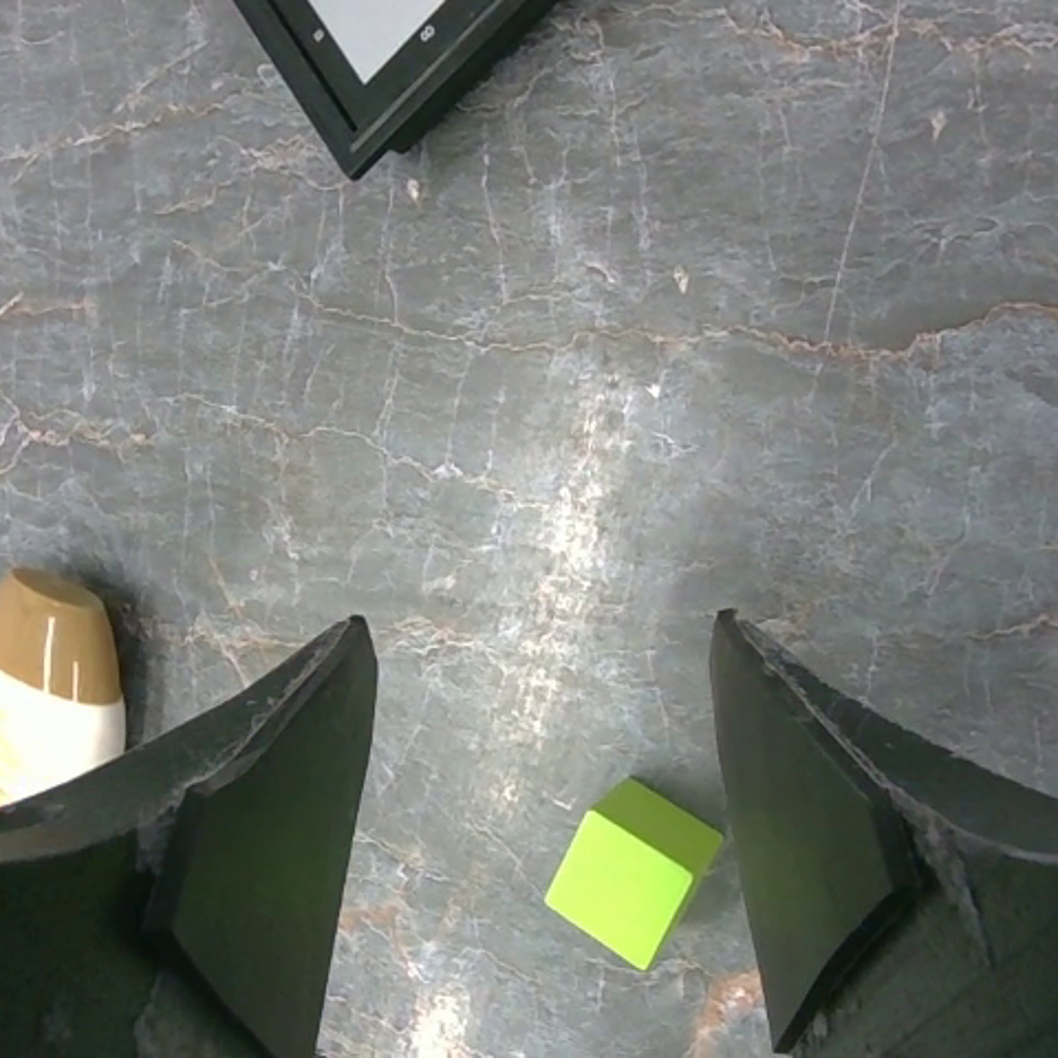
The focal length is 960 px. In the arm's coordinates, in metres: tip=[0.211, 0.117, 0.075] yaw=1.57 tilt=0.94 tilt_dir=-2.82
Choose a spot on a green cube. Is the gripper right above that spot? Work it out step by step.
Green cube: pixel (642, 849)
Spot straight below the gripper: (664, 604)
Offset right in the picture ≈ 0.002 m
Offset up in the picture ≈ -0.047 m
Picture right, in the arm's axes = (cos(yaw), sin(yaw)) = (cos(1.57), sin(1.57)) = (0.001, 1.000)
Picture up, in the arm's axes = (-sin(yaw), cos(yaw)) = (-1.000, 0.001)
Move = offset right × picture right + offset up × picture up = 0.002 × (0.001, 1.000) + (-0.047) × (-1.000, 0.001) = (0.047, 0.002) m
Goal = tip + move = (0.211, 0.117) + (0.047, 0.002) = (0.258, 0.119) m
Distance to move = √(0.047² + 0.002²) = 0.047 m
Lined up (within 0.02 m)? 0.047 ≥ 0.02, so no
